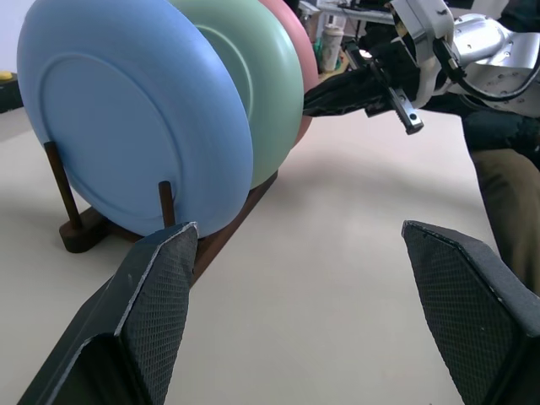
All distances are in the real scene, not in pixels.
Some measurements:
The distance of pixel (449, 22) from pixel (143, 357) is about 28.8 cm.
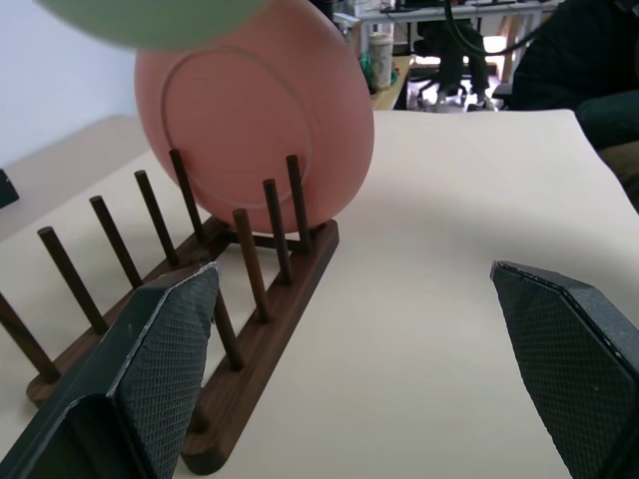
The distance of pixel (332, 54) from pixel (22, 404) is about 27.8 cm.
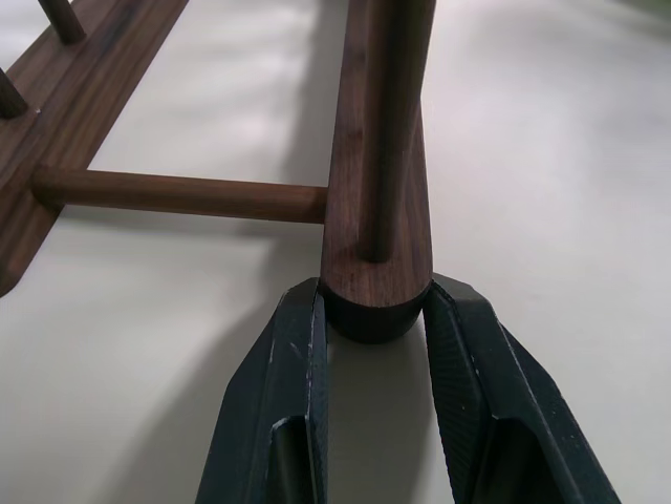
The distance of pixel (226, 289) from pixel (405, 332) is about 4.8 cm.
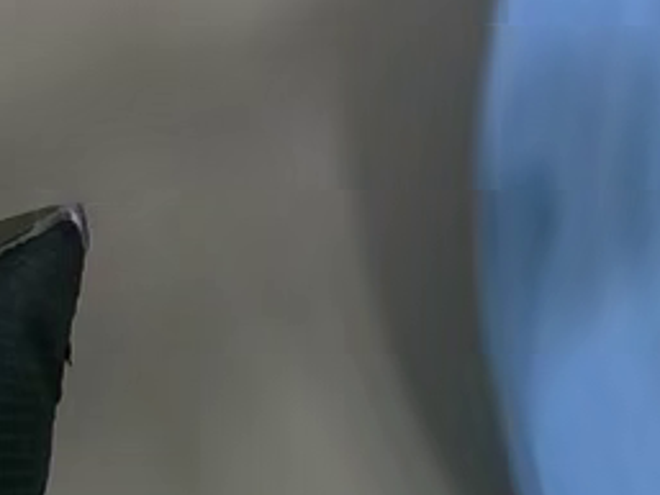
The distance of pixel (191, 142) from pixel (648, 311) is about 5.6 cm.
